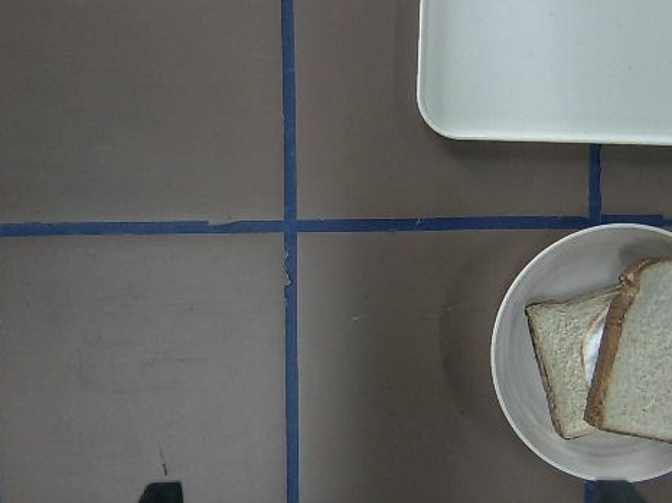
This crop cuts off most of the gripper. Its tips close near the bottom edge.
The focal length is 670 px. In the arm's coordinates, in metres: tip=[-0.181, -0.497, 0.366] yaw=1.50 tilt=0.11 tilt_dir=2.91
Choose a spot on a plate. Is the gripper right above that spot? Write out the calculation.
Plate: pixel (587, 263)
Going straight down, the gripper lands at: (342, 327)
Error right in the picture: about 0.192 m
Error up in the picture: about 0.047 m
Picture right, in the arm's axes = (cos(yaw), sin(yaw)) = (cos(1.50), sin(1.50)) = (0.071, 0.997)
Picture up, in the arm's axes = (-sin(yaw), cos(yaw)) = (-0.997, 0.071)
Move = error right * picture right + error up * picture up = 0.192 * (0.071, 0.997) + 0.047 * (-0.997, 0.071) = (-0.033, 0.195) m
Goal = tip + move = (-0.181, -0.497) + (-0.033, 0.195) = (-0.214, -0.302) m
Distance to move = sqrt((-0.033)^2 + 0.195^2) = 0.198 m
Lined up (within 0.02 m)? 0.198 >= 0.02, so no
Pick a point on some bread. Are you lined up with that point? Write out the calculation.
Bread: pixel (666, 339)
Going straight down, the gripper lands at: (342, 327)
Error right in the picture: about 0.233 m
Error up in the picture: about -0.010 m
Picture right, in the arm's axes = (cos(yaw), sin(yaw)) = (cos(1.50), sin(1.50)) = (0.071, 0.997)
Picture up, in the arm's axes = (-sin(yaw), cos(yaw)) = (-0.997, 0.071)
Move = error right * picture right + error up * picture up = 0.233 * (0.071, 0.997) + (-0.010) * (-0.997, 0.071) = (0.027, 0.232) m
Goal = tip + move = (-0.181, -0.497) + (0.027, 0.232) = (-0.154, -0.265) m
Distance to move = sqrt(0.027^2 + 0.232^2) = 0.234 m
Lined up (within 0.02 m)? 0.234 >= 0.02, so no
